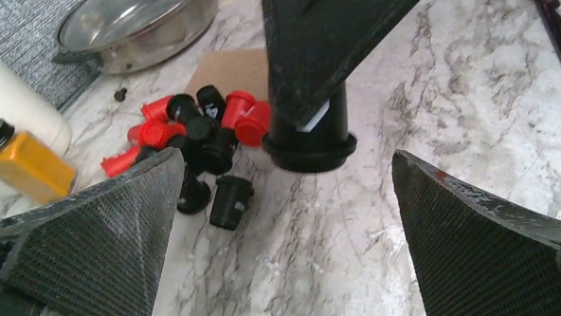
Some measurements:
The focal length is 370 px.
[INFO] range to the yellow bottle from gripper tips: 359mm
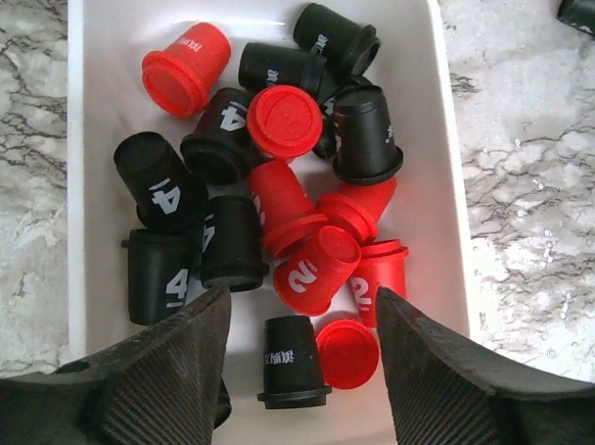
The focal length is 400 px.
[INFO] range to the glossy white basket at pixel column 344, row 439 from gripper tips: 69mm
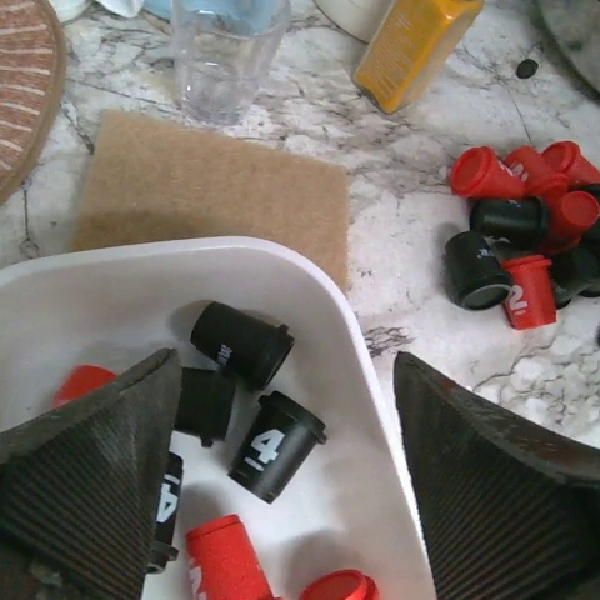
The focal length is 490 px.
[INFO] range to the black pod at pixel column 284, row 434 from gripper tips: 73mm
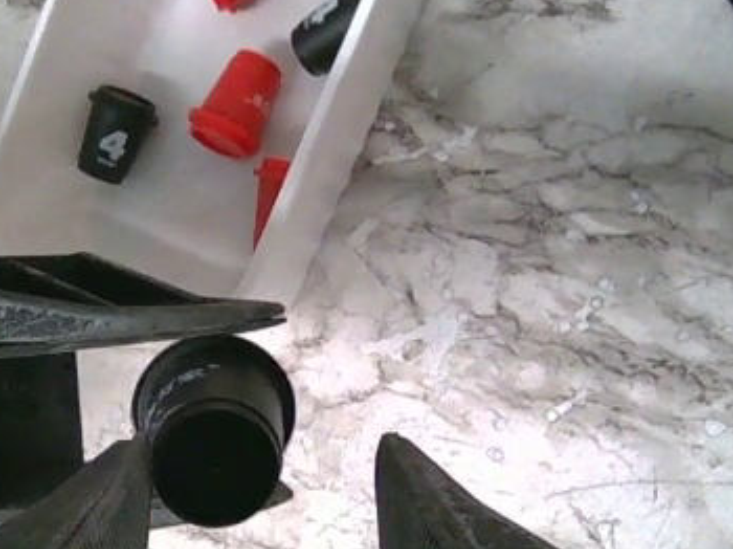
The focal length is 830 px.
[INFO] range to the white basket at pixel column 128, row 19 from gripper tips: 331mm
